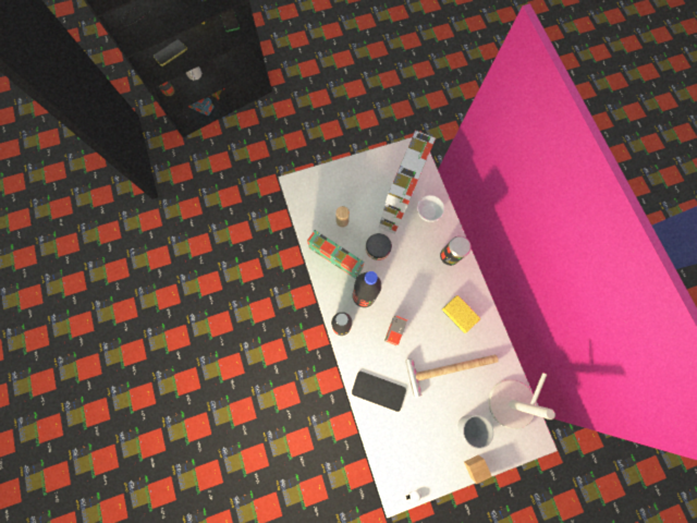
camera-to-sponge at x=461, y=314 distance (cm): 121.0
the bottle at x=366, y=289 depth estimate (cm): 101.6
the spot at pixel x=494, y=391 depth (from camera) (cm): 116.6
